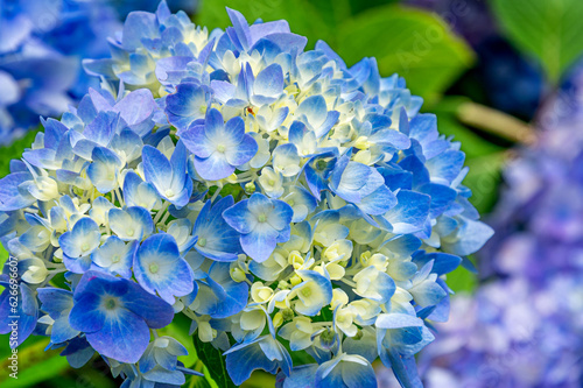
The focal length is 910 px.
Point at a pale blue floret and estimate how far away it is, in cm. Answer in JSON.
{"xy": [219, 146], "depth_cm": 31.1}
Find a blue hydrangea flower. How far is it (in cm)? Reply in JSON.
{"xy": [117, 316], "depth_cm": 29.9}
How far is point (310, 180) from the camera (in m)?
0.312
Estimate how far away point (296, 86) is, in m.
0.341
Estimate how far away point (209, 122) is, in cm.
31.2
